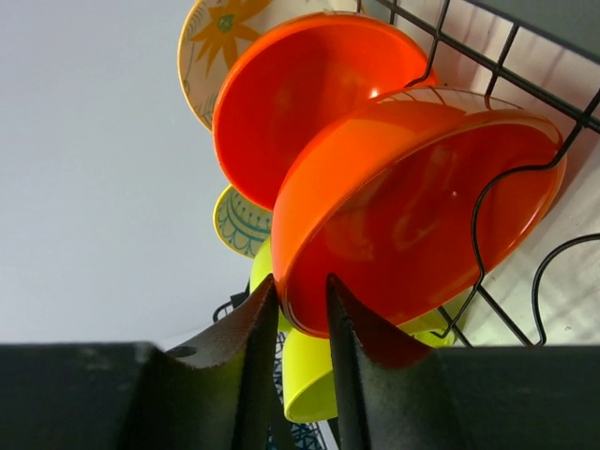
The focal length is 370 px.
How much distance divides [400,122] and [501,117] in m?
0.025

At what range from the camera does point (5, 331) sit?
22.42 inches

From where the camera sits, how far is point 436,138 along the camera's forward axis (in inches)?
3.54

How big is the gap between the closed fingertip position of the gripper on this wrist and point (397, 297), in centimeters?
4.6

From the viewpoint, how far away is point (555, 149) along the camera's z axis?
11.1 centimetres

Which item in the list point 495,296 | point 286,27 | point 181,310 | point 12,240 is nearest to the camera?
point 286,27

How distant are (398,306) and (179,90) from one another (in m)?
0.300

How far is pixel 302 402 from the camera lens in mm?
225

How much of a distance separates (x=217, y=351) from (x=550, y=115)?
0.461 ft

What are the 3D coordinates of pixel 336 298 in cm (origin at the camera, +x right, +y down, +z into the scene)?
(0.9, 2.1, 11.6)

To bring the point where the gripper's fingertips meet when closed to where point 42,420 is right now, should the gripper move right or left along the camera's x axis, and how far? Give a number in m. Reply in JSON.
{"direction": "left", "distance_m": 0.020}

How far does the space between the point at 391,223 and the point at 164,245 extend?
454mm

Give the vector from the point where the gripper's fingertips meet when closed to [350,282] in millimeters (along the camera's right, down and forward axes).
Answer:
(20, 5, 12)

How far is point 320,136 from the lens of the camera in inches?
4.45

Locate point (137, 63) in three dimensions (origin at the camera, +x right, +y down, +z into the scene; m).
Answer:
(-0.147, -0.145, 0.315)

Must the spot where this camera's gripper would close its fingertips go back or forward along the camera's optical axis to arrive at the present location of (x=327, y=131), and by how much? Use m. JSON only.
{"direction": "back", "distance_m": 0.038}

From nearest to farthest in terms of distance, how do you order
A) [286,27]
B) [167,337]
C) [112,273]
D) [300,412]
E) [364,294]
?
[286,27] → [364,294] → [300,412] → [112,273] → [167,337]

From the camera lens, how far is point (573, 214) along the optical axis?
13.9cm

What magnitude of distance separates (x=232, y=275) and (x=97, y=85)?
44.9cm

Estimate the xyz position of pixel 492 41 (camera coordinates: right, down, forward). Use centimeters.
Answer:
(7.6, -7.8, 14.9)

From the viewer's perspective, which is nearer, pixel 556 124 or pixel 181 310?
pixel 556 124

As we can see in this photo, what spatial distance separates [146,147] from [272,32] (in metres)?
0.301

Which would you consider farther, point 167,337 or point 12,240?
point 167,337

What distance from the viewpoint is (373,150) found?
0.094 m

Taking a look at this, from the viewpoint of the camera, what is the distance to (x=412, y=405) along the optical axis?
4.5 centimetres

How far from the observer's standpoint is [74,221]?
0.437 metres

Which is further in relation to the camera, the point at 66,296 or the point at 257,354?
the point at 66,296
